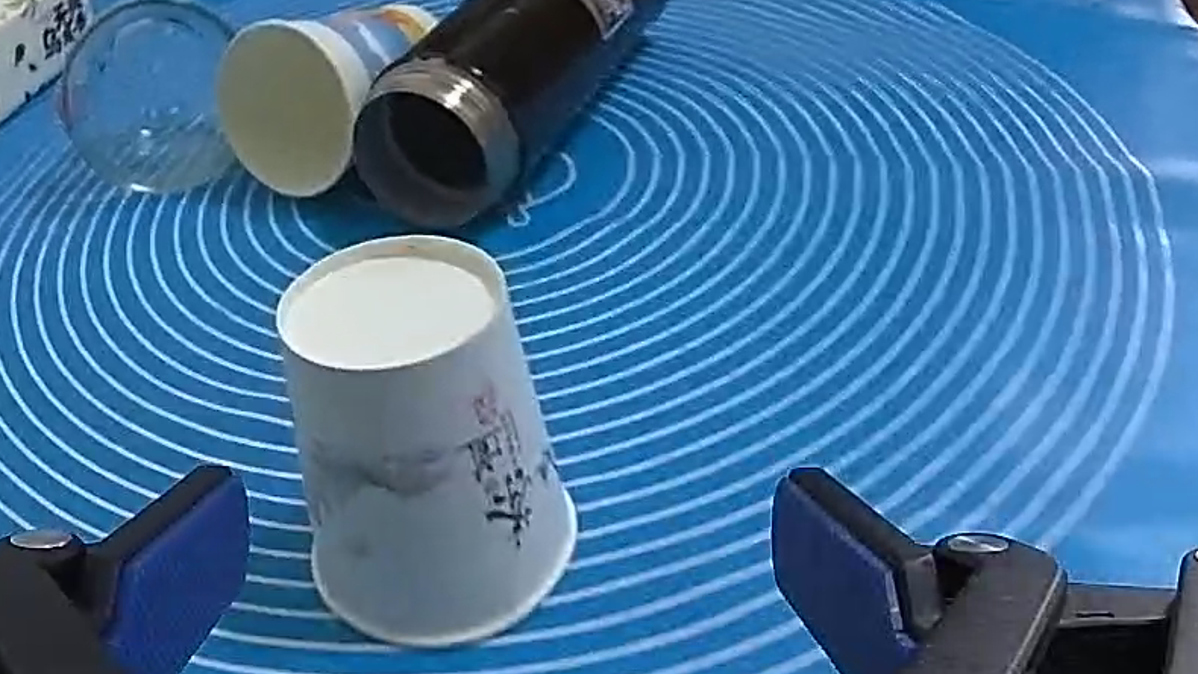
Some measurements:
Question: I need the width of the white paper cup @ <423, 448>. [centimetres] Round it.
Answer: 6 centimetres

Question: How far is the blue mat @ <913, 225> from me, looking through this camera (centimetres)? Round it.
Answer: 40 centimetres

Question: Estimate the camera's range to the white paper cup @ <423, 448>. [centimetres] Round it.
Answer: 24 centimetres

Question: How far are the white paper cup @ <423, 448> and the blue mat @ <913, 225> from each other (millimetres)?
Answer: 234 millimetres

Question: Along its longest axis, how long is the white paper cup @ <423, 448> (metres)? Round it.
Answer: 0.10 metres

